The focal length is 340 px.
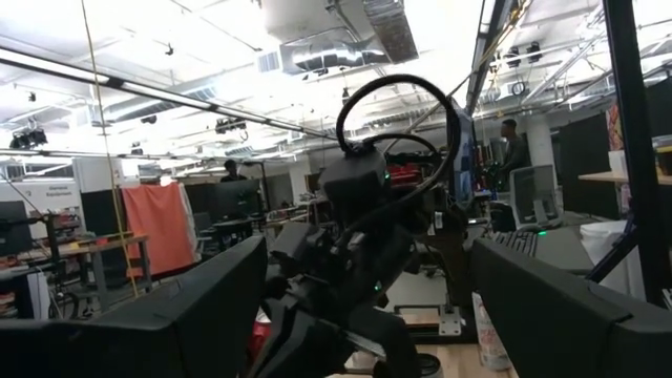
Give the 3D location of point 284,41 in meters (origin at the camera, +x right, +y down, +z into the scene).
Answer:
(-0.602, -1.652, 3.715)

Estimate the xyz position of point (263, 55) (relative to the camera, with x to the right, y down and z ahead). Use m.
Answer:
(-0.861, -1.554, 3.845)

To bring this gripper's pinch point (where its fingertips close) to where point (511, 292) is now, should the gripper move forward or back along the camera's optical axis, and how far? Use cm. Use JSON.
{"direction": "back", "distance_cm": 2.5}

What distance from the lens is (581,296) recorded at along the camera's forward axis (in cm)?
6.7

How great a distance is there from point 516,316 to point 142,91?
11.624 ft

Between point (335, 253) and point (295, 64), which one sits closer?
point (335, 253)

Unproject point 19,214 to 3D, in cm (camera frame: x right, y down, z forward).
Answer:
(-250.2, 17.6, 263.8)

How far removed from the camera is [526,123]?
4.552 m

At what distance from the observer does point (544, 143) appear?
450.6 centimetres

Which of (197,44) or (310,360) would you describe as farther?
(197,44)

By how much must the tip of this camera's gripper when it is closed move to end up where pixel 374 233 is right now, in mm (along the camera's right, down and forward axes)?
(22, 19, 200)

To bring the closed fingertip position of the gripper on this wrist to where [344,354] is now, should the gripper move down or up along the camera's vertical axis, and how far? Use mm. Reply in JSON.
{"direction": "down", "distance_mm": 107}

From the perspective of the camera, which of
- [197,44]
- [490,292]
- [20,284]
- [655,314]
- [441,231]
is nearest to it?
[655,314]

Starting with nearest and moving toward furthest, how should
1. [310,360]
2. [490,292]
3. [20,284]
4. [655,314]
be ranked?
1. [655,314]
2. [490,292]
3. [310,360]
4. [20,284]

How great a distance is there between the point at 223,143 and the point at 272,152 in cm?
76.6

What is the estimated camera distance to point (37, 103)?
14.003 feet

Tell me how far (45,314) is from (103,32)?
2548 millimetres

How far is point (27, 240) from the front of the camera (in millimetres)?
2690

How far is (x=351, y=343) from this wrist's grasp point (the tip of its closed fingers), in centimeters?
18.0

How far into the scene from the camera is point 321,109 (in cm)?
527.1

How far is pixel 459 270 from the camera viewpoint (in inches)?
27.99

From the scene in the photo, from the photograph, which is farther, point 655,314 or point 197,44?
point 197,44

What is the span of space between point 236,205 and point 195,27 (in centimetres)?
208.9

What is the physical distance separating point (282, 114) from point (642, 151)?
195.09 inches

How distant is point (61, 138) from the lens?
4.583 m

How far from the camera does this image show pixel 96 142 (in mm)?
4659

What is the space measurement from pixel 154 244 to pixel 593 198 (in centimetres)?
554.7
